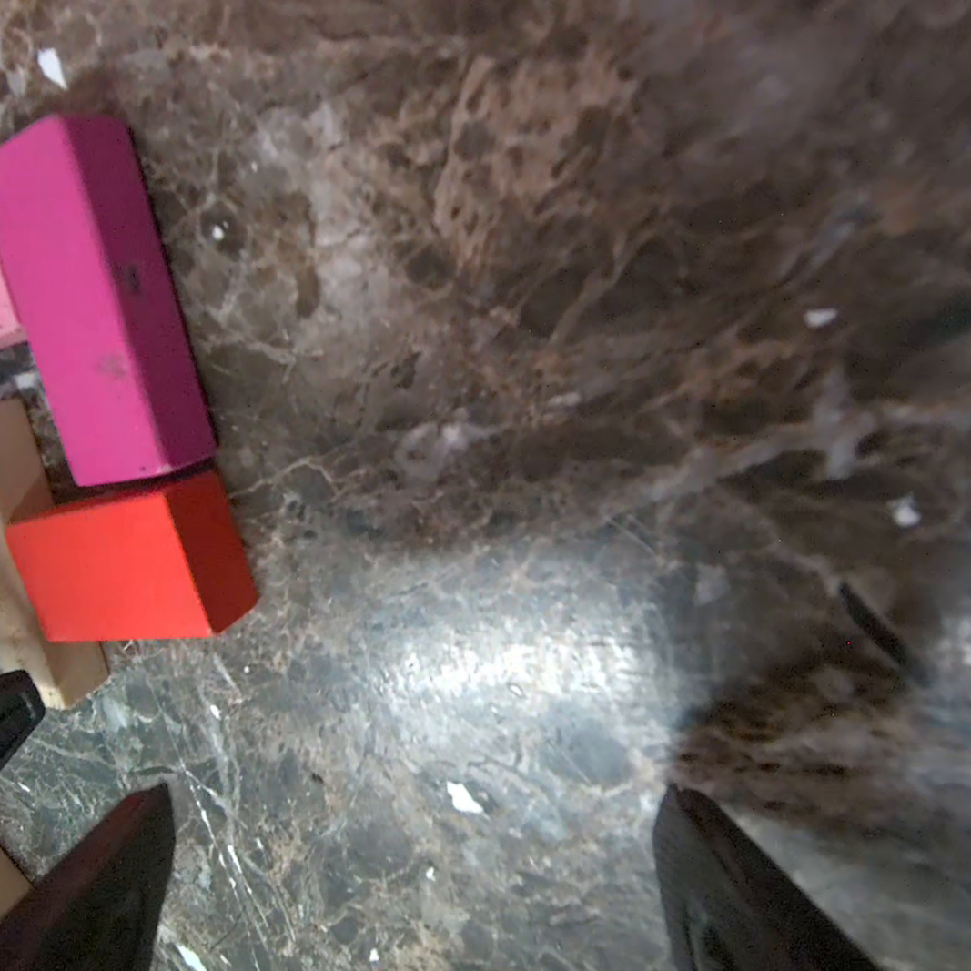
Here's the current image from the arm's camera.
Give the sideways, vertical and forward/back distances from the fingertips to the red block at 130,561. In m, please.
left by 0.058, up by 0.015, forward by 0.043
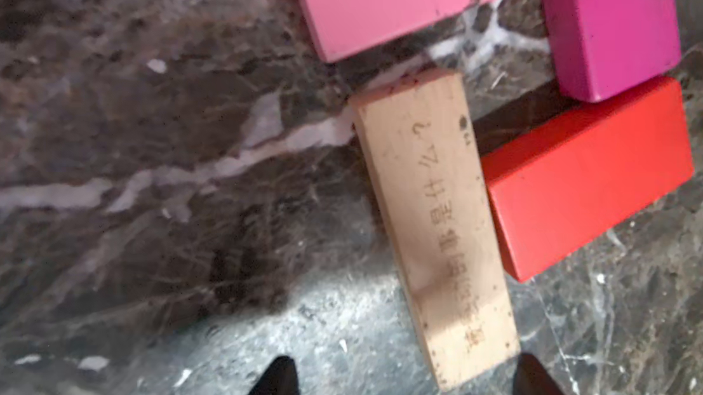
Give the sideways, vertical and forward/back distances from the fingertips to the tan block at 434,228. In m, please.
right by 0.008, up by 0.023, forward by 0.020
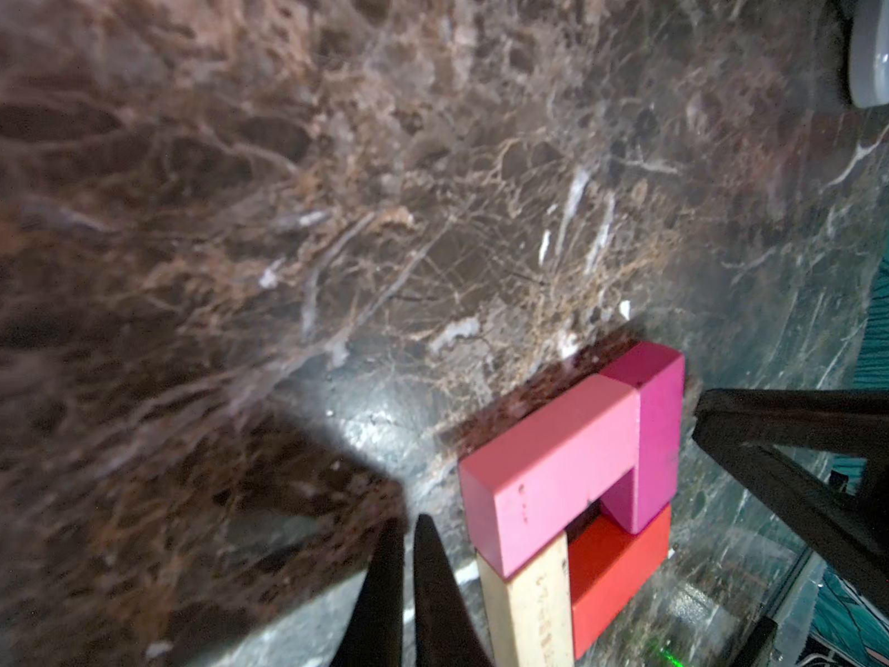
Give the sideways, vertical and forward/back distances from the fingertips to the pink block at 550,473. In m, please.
right by 0.039, up by 0.009, forward by 0.010
